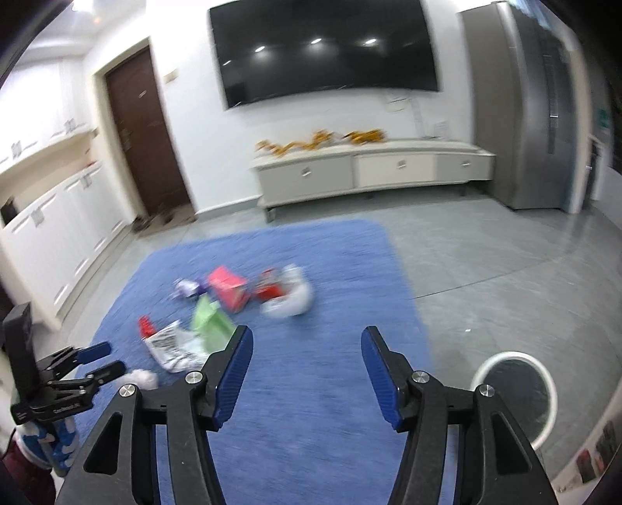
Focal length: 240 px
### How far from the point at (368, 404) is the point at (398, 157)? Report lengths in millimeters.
1548 mm

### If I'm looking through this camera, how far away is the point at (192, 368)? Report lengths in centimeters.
23.5 cm

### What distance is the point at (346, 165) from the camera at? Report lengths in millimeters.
1394 mm

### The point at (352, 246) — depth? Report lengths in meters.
0.407 m

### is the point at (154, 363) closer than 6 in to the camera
No

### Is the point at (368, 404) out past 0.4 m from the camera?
No

